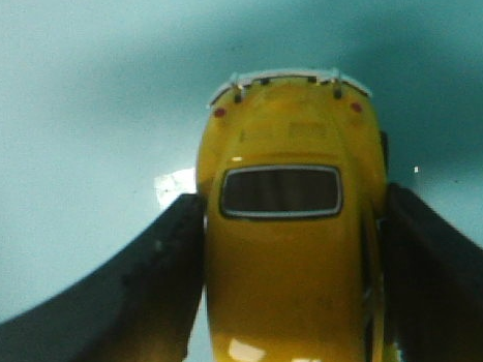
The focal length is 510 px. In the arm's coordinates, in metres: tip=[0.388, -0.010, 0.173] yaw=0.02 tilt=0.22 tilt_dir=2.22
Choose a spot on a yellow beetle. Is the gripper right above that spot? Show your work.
Yellow beetle: at (292, 233)
Where the gripper would land: (290, 252)
Offset right in the picture ~ 0.001 m
Offset up in the picture ~ 0.009 m
Picture right, in the arm's axes = (cos(yaw), sin(yaw)) = (cos(0.02), sin(0.02)) = (1.000, 0.020)
Picture up, in the arm's axes = (-sin(yaw), cos(yaw)) = (-0.020, 1.000)
Move = offset right * picture right + offset up * picture up = 0.001 * (1.000, 0.020) + 0.009 * (-0.020, 1.000) = (0.001, 0.009) m
New position = tip + move = (0.388, -0.010) + (0.001, 0.009) = (0.389, -0.001) m
Length of the move = sqrt(0.001**2 + 0.009**2) = 0.009 m
Lined up (within 0.02 m)? 0.009 < 0.02, so yes
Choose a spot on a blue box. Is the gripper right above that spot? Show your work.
Blue box: at (86, 35)
Where the gripper would land: (290, 252)
Offset right in the picture ~ -0.072 m
Offset up in the picture ~ 0.044 m
Picture right, in the arm's axes = (cos(yaw), sin(yaw)) = (cos(0.02), sin(0.02)) = (1.000, 0.020)
Picture up, in the arm's axes = (-sin(yaw), cos(yaw)) = (-0.020, 1.000)
Move = offset right * picture right + offset up * picture up = -0.072 * (1.000, 0.020) + 0.044 * (-0.020, 1.000) = (-0.073, 0.043) m
New position = tip + move = (0.388, -0.010) + (-0.073, 0.043) = (0.315, 0.033) m
Length of the move = sqrt((-0.073)**2 + 0.043**2) = 0.085 m
Lined up (within 0.02 m)? 0.085 >= 0.02, so no
